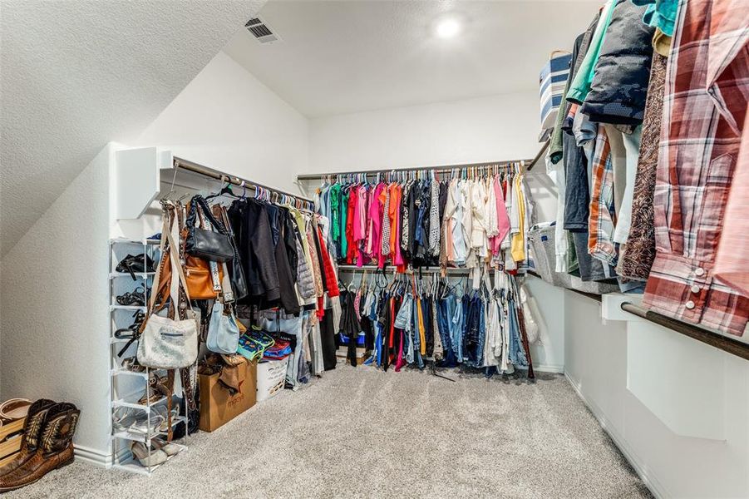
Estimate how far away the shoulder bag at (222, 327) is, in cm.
203.1
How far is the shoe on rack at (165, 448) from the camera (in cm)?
182.6
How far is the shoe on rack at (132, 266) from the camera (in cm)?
175.2
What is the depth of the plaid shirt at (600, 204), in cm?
90.4
